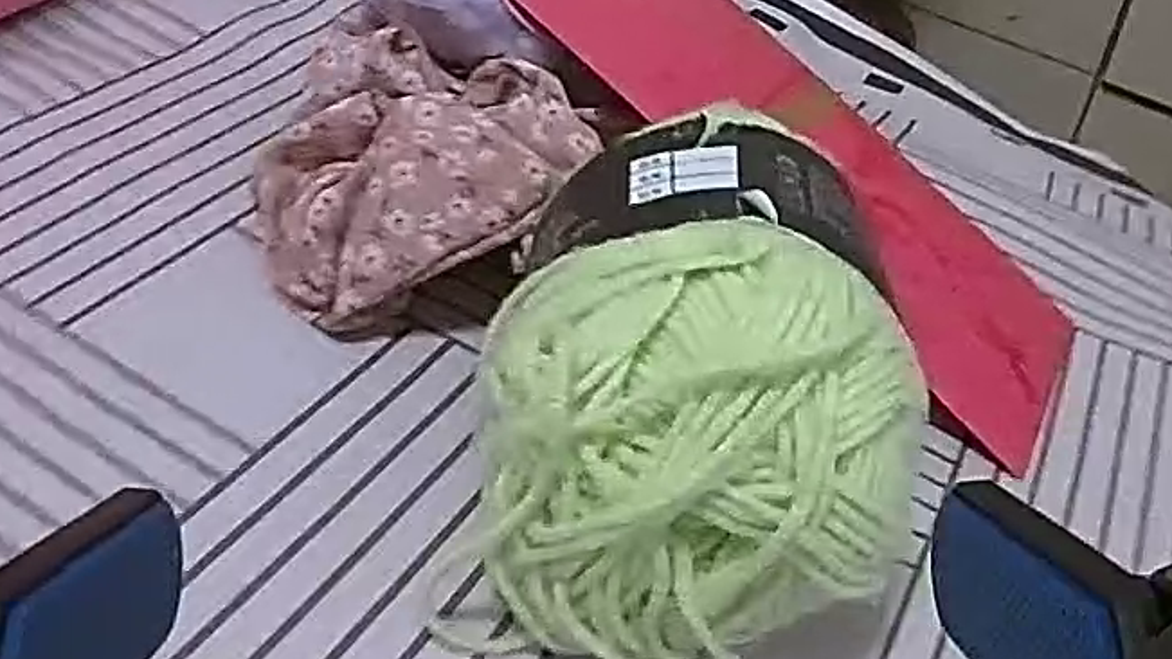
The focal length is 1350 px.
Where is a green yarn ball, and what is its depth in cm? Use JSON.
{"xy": [694, 420], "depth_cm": 20.4}
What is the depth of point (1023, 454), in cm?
31.3
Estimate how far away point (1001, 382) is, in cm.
33.0
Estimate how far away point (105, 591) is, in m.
0.113
